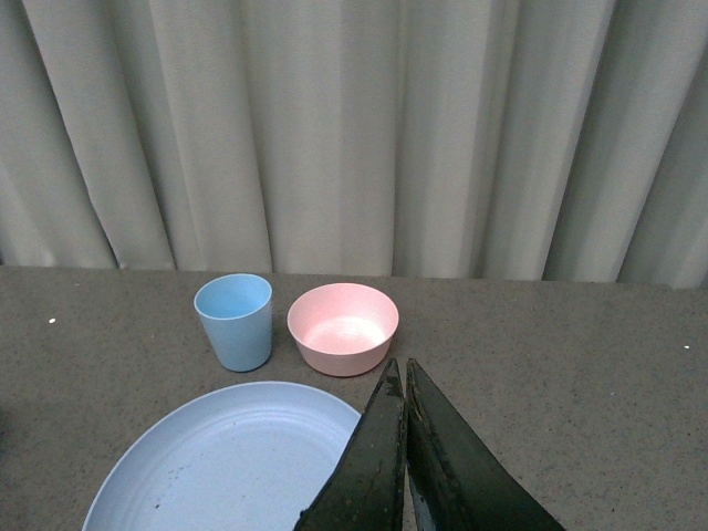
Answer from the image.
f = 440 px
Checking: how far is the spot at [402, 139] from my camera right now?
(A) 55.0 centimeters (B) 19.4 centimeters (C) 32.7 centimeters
A

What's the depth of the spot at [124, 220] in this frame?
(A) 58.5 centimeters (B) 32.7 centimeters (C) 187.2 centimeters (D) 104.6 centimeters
A

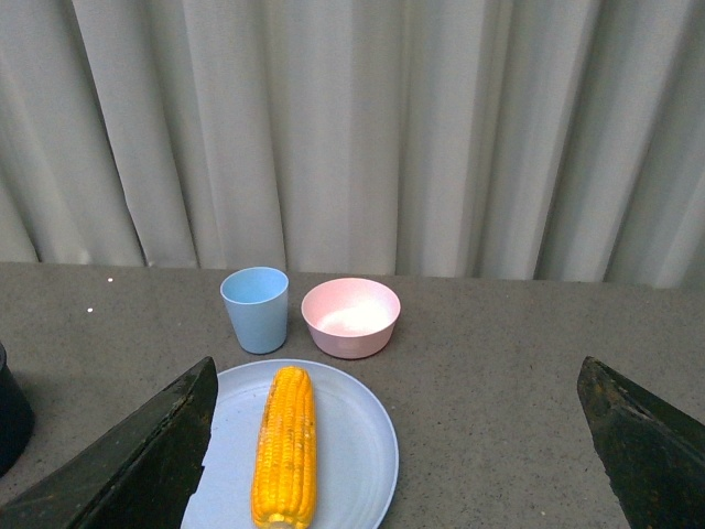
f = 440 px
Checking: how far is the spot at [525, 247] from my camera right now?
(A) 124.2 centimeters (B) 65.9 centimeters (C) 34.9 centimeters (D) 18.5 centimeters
B

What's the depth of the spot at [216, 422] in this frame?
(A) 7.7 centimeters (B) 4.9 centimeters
A

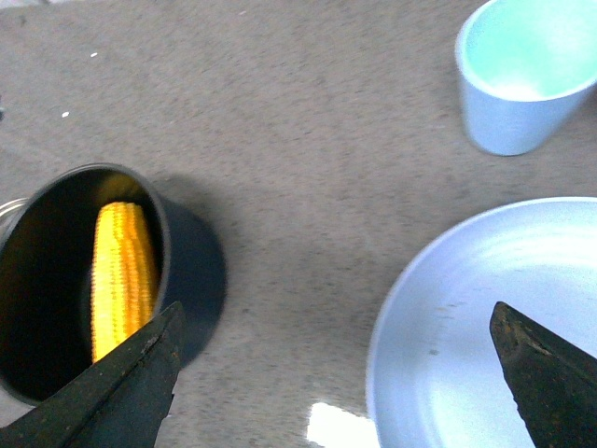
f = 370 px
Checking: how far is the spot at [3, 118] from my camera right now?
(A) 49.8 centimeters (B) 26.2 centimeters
A

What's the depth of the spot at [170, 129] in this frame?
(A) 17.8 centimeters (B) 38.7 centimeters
B

